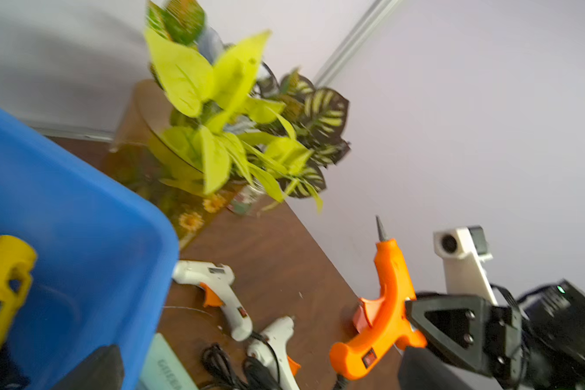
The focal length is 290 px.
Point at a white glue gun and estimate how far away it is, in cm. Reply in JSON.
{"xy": [207, 275], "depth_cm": 39.3}
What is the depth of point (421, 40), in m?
0.671
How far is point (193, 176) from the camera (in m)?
0.299
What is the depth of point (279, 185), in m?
0.312
